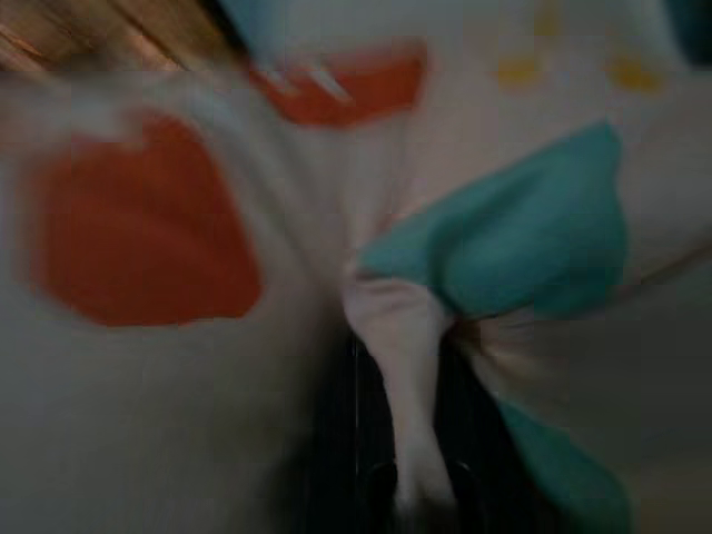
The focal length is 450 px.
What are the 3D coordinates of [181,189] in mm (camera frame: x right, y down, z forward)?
(-34, -14, 88)

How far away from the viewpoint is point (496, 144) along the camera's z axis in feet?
0.29

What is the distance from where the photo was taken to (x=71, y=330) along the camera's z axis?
2.78 inches

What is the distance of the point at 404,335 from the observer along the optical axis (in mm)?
72

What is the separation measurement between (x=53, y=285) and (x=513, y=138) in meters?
0.09

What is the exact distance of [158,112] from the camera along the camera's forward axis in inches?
3.78

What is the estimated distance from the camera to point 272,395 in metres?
0.07

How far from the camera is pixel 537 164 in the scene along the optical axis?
0.08 m

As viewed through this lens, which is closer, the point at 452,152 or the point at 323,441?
the point at 323,441

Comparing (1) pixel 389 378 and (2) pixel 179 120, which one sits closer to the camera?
(1) pixel 389 378

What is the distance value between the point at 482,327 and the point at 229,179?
5.7cm

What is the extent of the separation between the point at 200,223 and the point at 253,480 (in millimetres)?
47

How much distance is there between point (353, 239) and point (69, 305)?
0.165 ft

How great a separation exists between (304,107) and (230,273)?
4.5cm

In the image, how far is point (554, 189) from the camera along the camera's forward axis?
0.243 ft

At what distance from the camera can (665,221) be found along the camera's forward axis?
0.231 feet

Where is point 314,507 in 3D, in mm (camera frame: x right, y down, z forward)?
(-6, 34, 63)

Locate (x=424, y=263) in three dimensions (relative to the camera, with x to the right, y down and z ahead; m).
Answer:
(0.012, 0.000, 0.078)

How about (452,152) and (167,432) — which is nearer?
(167,432)

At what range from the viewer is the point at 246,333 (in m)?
0.08
